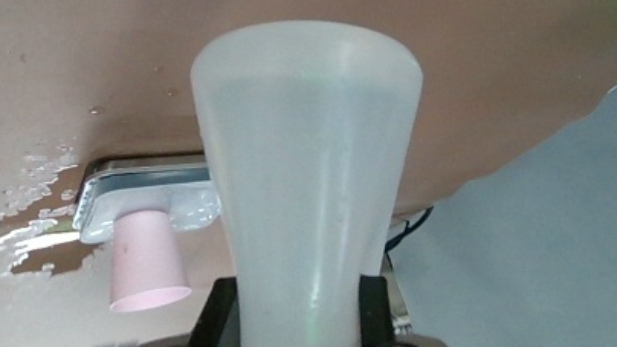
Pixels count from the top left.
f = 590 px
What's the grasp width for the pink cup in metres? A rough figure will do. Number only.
0.06

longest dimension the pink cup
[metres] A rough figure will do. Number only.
0.09

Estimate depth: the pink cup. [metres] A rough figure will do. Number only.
0.56

